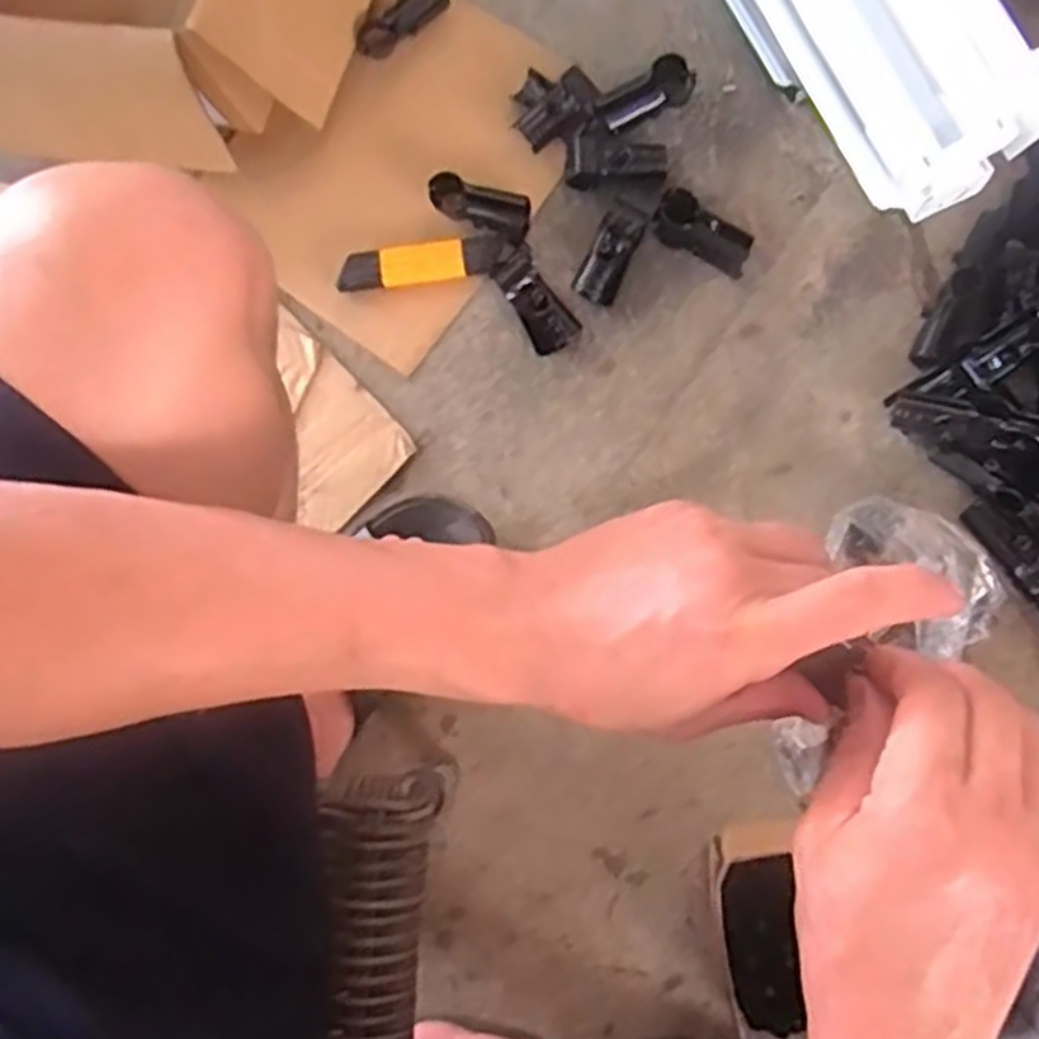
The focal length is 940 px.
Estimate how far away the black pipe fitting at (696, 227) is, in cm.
74.3
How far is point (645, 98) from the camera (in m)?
0.750
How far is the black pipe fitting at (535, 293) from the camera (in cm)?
74.5
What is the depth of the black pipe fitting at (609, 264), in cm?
75.2
